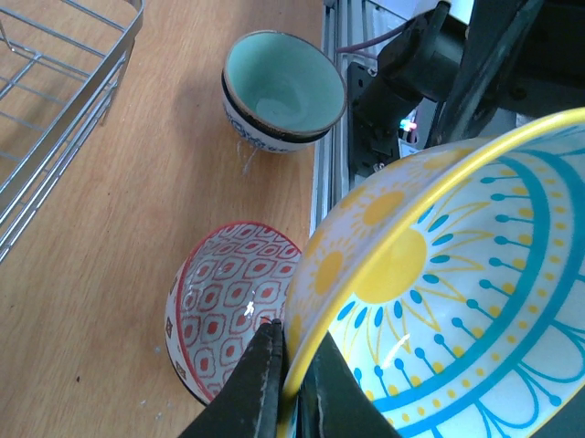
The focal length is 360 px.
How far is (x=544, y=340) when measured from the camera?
12.9 centimetres

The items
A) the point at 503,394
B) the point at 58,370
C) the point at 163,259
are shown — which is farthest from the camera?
the point at 163,259

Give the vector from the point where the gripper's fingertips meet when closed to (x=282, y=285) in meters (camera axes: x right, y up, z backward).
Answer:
(-0.006, -0.017, -0.170)

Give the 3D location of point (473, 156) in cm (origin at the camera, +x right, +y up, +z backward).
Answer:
(3.3, 1.1, -6.5)

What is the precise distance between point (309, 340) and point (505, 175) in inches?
3.45

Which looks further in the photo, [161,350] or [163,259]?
[163,259]

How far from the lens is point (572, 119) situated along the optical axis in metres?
0.073

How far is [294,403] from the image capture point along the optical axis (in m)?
0.070

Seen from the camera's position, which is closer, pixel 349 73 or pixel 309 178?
pixel 309 178

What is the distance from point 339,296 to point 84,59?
0.382 m

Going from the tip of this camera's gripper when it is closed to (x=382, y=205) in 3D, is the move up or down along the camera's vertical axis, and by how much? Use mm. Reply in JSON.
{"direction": "up", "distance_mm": 36}

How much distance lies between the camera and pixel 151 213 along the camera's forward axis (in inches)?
11.71

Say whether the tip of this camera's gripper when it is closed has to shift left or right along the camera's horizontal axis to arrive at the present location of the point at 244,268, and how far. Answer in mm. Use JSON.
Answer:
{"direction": "left", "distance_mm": 33}

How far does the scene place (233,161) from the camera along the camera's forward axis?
357 mm

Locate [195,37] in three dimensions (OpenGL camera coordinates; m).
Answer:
(-0.111, 0.210, -0.418)

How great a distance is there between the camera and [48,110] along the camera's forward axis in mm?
302

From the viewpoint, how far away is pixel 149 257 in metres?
0.280

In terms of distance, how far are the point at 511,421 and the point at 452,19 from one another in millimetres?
344

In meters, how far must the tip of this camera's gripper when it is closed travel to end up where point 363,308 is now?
0.050

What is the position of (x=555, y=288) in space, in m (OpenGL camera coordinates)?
(0.094, -0.026, -0.126)

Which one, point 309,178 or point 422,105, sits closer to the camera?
point 309,178

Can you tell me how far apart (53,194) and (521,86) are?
0.311m

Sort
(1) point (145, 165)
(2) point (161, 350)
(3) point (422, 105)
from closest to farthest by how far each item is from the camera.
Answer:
1. (2) point (161, 350)
2. (1) point (145, 165)
3. (3) point (422, 105)

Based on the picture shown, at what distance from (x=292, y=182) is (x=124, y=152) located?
16.2cm

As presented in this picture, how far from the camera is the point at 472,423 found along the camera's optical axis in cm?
13.0

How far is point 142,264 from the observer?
0.276 meters
